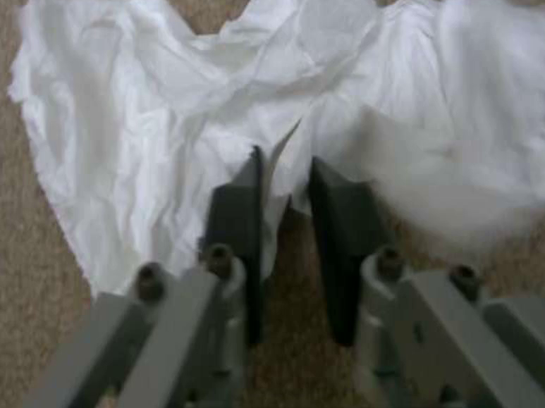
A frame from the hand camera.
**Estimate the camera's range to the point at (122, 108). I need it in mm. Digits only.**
130

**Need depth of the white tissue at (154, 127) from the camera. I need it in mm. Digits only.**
127

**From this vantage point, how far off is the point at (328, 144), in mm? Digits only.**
124

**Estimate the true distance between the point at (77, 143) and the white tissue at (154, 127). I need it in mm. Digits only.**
29

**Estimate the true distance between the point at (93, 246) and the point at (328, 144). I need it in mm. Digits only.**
87

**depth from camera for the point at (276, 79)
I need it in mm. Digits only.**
128

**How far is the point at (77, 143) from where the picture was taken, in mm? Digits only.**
125

